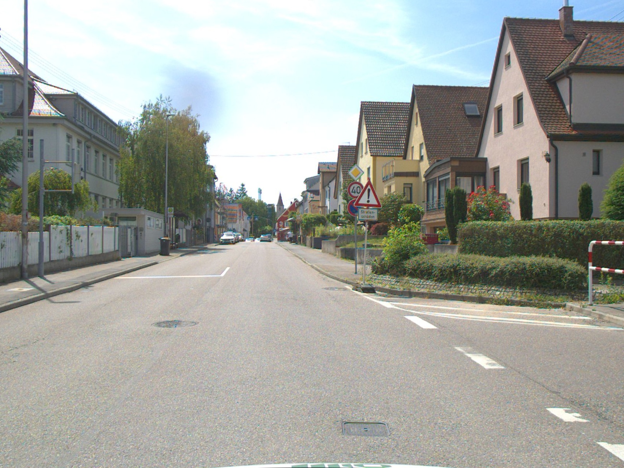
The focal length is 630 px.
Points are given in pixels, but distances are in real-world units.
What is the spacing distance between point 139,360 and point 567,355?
17.1 ft

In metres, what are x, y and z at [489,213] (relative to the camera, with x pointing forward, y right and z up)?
(22.81, 6.40, 0.72)

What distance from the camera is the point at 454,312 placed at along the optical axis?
12.2 m

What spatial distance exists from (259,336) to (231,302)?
453cm

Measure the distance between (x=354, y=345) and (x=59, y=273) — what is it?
1575 cm

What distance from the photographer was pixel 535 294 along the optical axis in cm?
1371

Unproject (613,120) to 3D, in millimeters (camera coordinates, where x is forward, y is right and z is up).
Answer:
(25831, 12351, 4422)

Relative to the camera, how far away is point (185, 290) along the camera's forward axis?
16511 millimetres

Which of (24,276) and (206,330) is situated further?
(24,276)

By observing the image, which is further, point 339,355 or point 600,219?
point 600,219

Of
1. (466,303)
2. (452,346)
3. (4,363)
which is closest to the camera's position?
(4,363)

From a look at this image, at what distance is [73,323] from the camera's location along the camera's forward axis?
10.6 meters

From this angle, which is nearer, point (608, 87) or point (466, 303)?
point (466, 303)

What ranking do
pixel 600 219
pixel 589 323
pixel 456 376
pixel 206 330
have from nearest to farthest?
pixel 456 376
pixel 206 330
pixel 589 323
pixel 600 219

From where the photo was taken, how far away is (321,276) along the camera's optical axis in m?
22.0

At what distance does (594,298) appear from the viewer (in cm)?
1322

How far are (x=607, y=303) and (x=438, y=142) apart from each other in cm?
3160

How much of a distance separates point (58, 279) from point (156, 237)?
2534 centimetres

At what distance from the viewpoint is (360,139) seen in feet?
209

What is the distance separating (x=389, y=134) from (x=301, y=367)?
5381cm

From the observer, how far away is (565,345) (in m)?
8.50

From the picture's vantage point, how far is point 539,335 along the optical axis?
30.6 feet

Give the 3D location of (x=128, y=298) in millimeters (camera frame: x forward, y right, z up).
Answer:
(14601, -4264, -1439)
